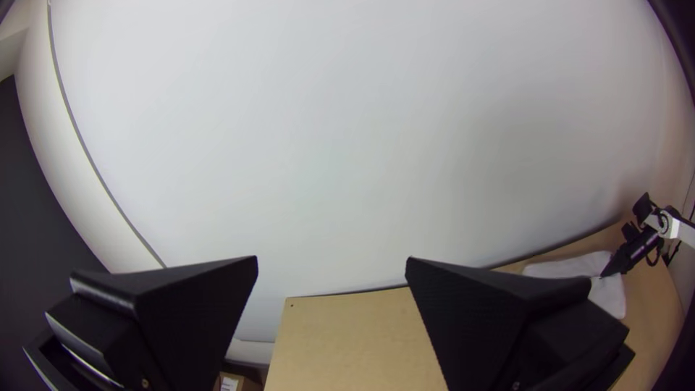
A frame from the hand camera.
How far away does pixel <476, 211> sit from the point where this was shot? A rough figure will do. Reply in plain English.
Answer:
Somewhere near 44 centimeters.
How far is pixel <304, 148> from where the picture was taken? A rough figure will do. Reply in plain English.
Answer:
About 40 centimeters.
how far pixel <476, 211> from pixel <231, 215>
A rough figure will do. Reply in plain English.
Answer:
Looks like 51 centimeters.
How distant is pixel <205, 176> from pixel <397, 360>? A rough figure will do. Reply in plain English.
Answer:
About 54 centimeters, straight-line.
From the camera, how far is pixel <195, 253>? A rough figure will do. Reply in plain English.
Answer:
Somewhere near 60 centimeters.
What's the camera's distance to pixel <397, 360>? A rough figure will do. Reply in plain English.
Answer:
I'd say 42 centimeters.
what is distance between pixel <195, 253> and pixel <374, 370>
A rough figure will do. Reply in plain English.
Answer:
53 centimeters or so.
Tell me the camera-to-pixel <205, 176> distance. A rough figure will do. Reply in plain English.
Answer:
Somewhere near 45 centimeters.
